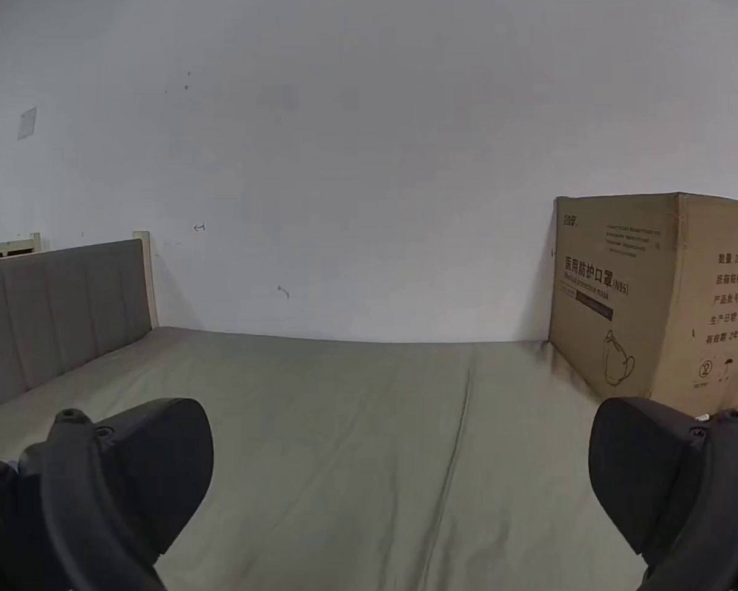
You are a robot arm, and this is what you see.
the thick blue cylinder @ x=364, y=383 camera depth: no thick blue cylinder in view
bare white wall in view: true
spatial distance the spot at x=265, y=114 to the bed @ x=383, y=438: 41.3 inches
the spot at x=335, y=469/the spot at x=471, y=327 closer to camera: the spot at x=335, y=469
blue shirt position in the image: not in frame
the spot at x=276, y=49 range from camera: 38.7 inches
